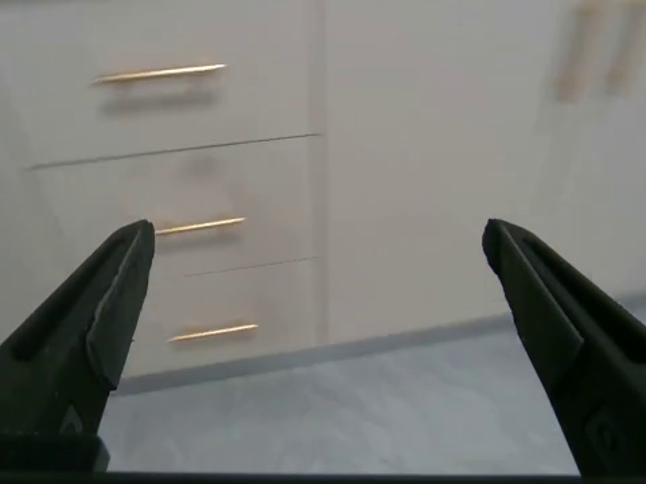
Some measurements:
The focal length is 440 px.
Input: How do the spot at (327, 350) and the spot at (147, 43) compare, which is closer to the camera? Format: JSON
Output: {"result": "spot at (147, 43)"}
Input: From where the camera sits, does the spot at (526, 448) lie nearer than the spot at (229, 88)? Format: JSON
Output: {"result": false}
Input: Can you estimate how far the spot at (327, 350) is from the spot at (220, 112)? Give it in millimeters. Format: JSON
Output: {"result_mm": 610}
Input: Looking at this photo, what's the depth of the spot at (343, 151)? Give it in millimeters. Format: JSON
Output: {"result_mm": 682}
Input: please estimate depth for the spot at (23, 233)
Give it in millimeters. Format: JSON
Output: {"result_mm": 626}
